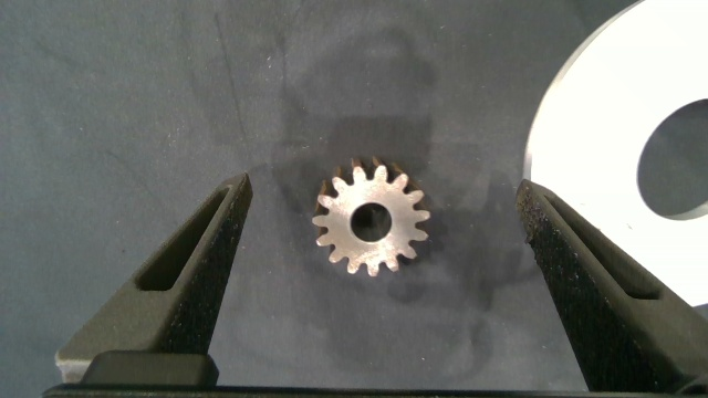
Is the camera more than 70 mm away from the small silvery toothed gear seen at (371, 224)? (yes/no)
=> yes
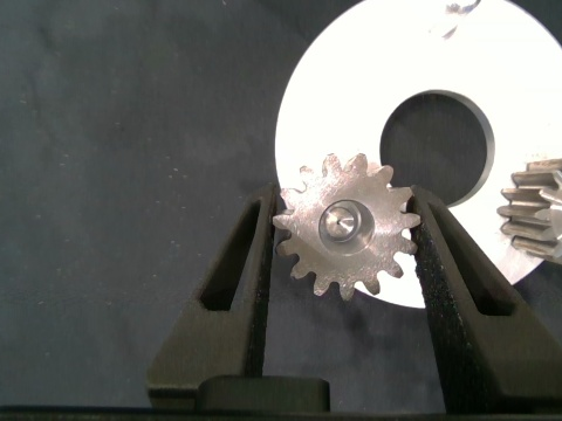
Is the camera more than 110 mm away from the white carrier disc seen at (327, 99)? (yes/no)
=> yes
